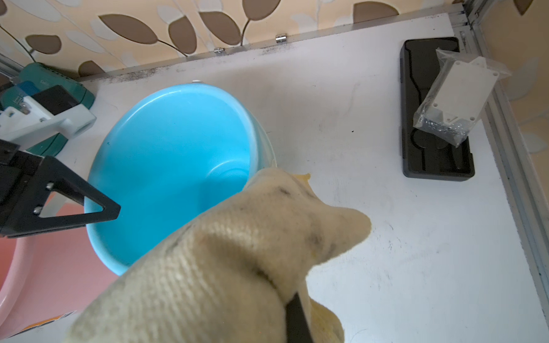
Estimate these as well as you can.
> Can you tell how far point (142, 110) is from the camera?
27.4cm
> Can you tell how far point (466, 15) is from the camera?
43.0cm
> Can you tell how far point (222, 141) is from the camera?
31.6cm
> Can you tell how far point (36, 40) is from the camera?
49.5cm
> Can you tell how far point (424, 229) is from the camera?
32.2cm
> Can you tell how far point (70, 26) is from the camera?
46.4cm
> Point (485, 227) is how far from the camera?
30.7cm
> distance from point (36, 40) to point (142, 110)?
50.6cm
